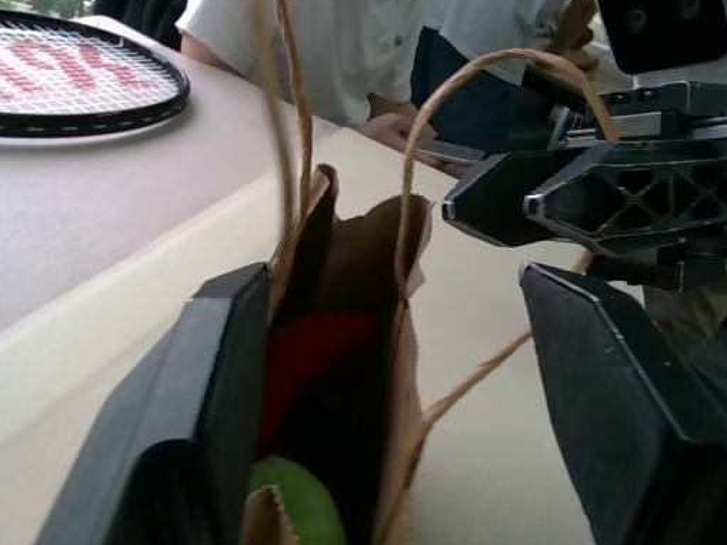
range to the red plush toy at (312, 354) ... 19.2 cm.
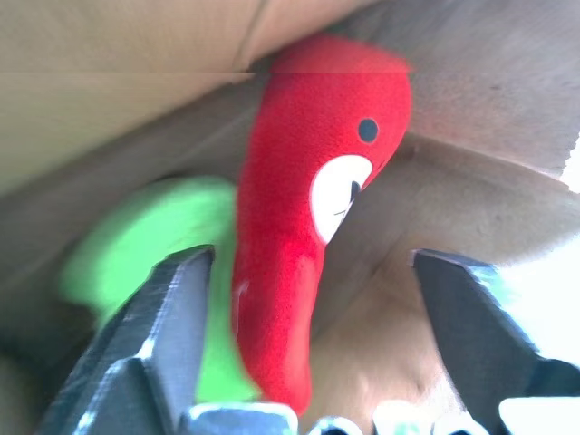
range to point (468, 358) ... 8.0 cm.
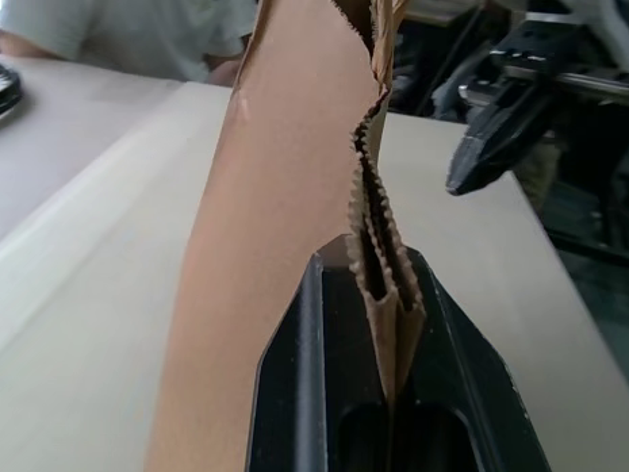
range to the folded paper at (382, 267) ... 7.4 cm.
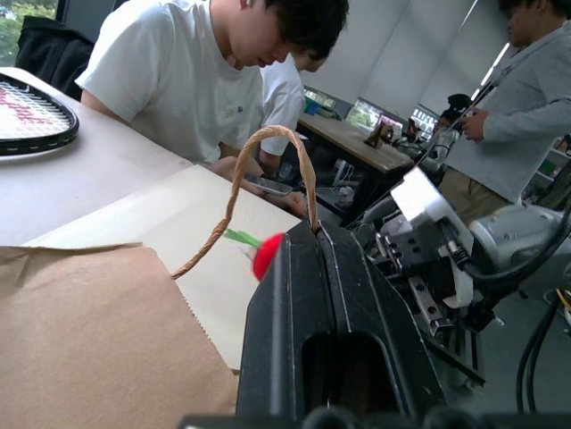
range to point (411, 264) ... 23.2 cm.
